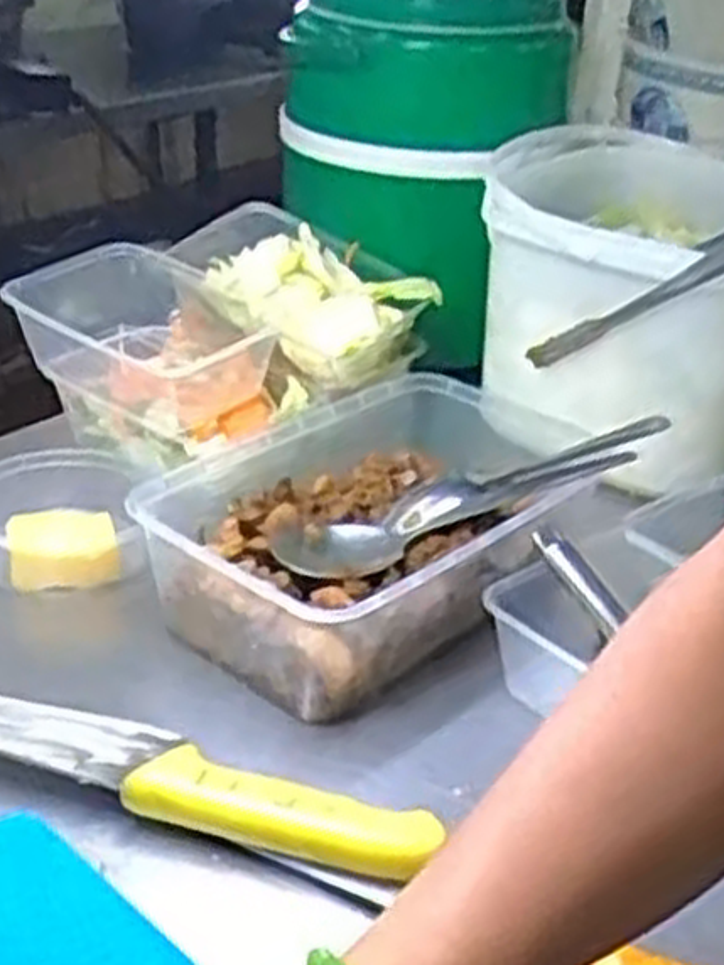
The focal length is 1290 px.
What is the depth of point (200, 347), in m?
0.852
